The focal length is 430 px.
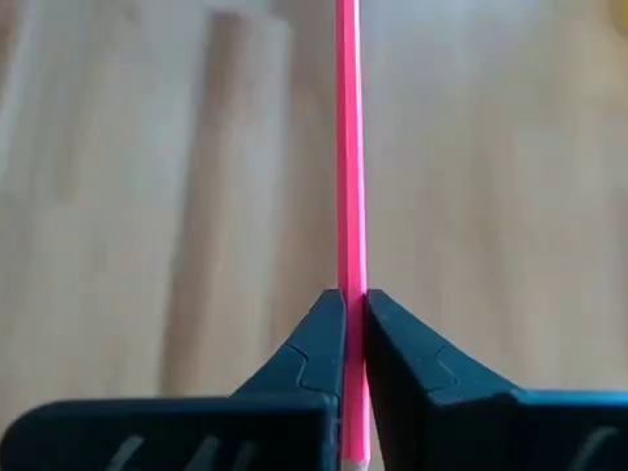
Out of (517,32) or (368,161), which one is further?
(517,32)

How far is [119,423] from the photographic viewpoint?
0.115 feet

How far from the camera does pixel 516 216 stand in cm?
21.9

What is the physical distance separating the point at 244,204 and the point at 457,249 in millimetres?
106

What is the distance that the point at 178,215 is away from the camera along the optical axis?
192mm

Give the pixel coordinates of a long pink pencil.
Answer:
[348,196]

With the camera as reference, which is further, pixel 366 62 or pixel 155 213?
pixel 366 62

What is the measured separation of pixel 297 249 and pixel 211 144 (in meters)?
0.065

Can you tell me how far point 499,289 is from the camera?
0.208m

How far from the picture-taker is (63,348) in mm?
172

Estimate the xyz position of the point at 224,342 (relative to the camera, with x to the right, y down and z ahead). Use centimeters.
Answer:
(-3.9, 4.6, 18.3)

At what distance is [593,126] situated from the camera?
0.240 meters

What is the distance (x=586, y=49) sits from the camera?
0.253m

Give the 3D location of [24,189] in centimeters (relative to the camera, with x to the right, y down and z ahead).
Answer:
(-12.7, -2.0, 18.4)

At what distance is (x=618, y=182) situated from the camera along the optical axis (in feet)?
0.768

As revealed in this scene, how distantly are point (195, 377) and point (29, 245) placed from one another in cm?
9.0

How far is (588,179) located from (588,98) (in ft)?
0.169

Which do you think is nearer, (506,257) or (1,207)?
(1,207)
